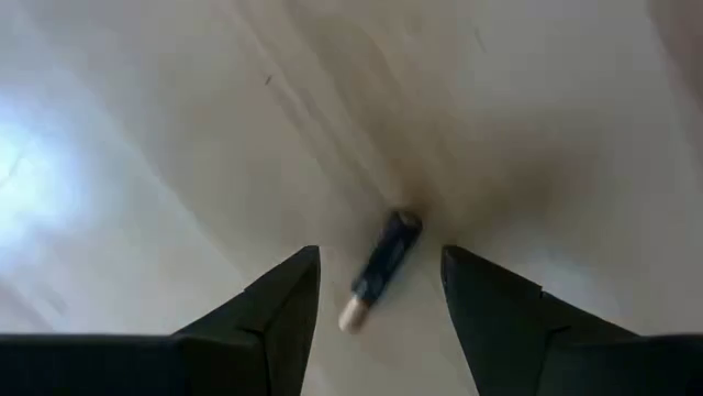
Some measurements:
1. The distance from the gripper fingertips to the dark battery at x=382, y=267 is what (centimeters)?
0.2 centimeters
